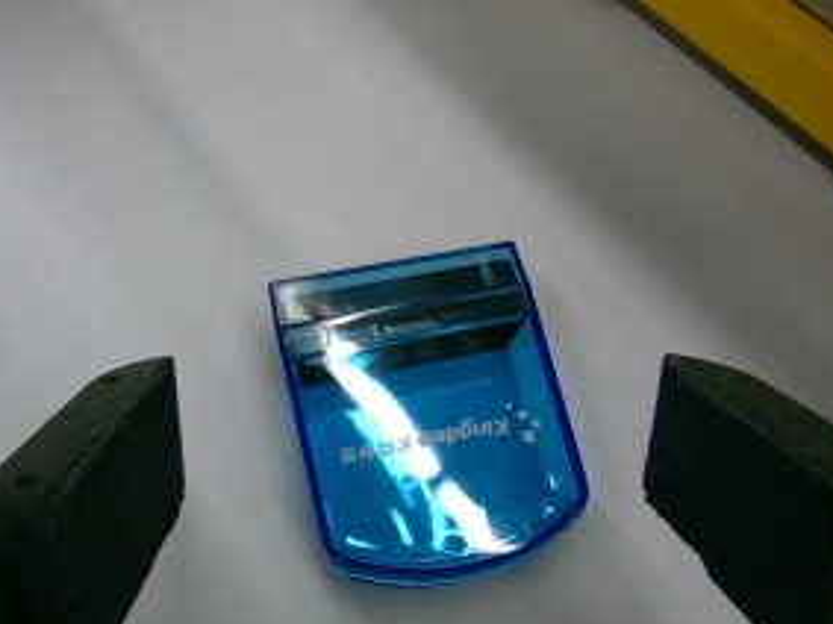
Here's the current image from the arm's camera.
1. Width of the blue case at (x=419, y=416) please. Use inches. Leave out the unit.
1.9
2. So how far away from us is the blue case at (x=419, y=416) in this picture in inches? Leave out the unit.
4.5
